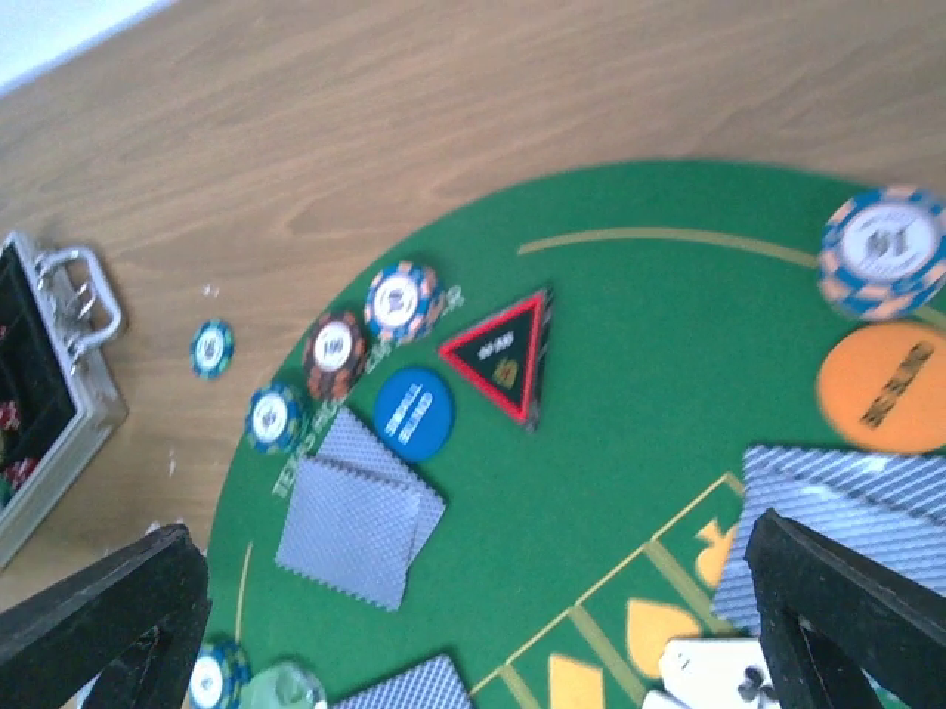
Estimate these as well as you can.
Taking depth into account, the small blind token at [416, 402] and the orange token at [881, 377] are 20 centimeters apart.
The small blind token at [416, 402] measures 5 centimeters across.
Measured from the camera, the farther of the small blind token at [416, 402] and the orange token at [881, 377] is the small blind token.
